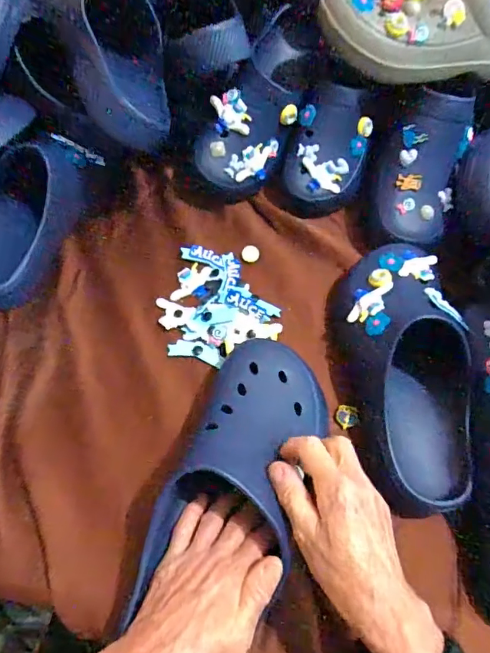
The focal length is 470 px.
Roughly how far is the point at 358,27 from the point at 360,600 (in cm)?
55.3

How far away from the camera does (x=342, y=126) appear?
1.931 ft

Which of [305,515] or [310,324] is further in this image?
[310,324]

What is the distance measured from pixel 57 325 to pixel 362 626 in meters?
0.409

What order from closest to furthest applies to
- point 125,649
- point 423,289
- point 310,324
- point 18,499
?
1. point 125,649
2. point 18,499
3. point 423,289
4. point 310,324

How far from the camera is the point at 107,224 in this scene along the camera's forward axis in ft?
1.900

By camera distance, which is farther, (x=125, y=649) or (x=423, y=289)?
(x=423, y=289)

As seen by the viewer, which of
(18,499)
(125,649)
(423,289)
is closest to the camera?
(125,649)

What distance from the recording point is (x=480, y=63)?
534 mm

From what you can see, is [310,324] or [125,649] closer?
[125,649]

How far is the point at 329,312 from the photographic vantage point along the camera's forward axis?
21.68 inches

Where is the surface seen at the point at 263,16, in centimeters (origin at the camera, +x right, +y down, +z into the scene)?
(2.4, -40.1, 60.3)

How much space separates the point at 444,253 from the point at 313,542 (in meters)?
0.390

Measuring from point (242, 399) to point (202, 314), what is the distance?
134 millimetres

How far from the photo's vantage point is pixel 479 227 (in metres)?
0.531

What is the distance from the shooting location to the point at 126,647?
12.16 inches

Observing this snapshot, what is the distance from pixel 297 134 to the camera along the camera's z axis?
0.588m

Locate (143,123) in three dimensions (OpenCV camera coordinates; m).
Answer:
(-0.124, -0.247, 0.569)

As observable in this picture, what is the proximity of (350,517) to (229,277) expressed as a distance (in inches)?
12.47

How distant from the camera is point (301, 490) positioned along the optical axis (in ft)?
1.136

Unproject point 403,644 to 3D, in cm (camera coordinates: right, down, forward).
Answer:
(9.6, 19.3, 28.4)

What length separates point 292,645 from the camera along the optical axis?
37.7 centimetres

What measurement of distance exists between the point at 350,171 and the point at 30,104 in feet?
1.287
